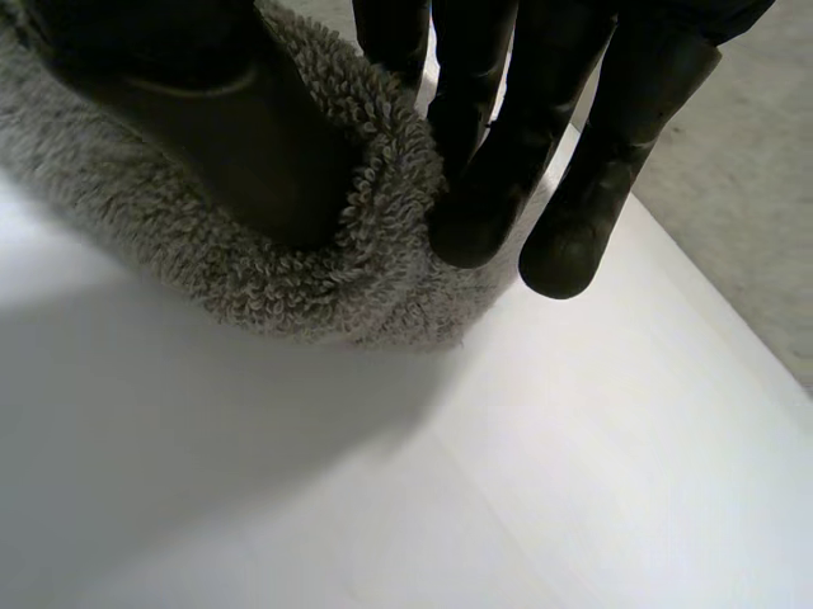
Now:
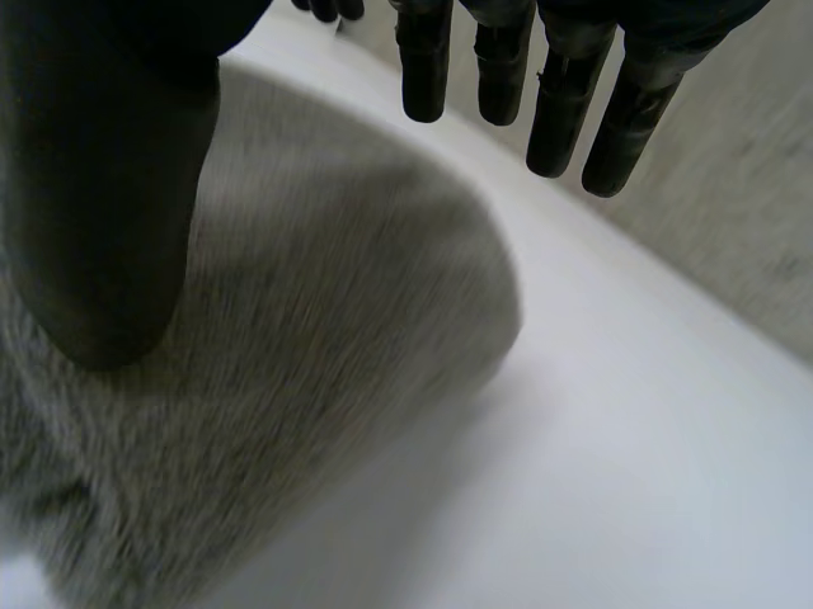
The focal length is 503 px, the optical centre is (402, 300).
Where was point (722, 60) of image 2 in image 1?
out of view
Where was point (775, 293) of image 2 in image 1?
[654, 156]
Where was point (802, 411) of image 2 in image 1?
[645, 252]
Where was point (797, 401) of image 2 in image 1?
[644, 245]
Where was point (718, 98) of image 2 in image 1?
out of view
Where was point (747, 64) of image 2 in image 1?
out of view
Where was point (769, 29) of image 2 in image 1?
out of view
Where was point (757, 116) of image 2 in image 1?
out of view
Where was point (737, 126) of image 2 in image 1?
out of view
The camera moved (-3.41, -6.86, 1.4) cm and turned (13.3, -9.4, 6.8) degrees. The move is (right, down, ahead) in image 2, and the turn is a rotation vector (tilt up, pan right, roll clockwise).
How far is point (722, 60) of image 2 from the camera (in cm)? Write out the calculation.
In image 1: out of view, so can't triangulate
Depth by eye ≈ 54.2 cm
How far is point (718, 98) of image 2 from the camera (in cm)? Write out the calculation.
In image 1: out of view, so can't triangulate
Depth by eye ≈ 55.0 cm
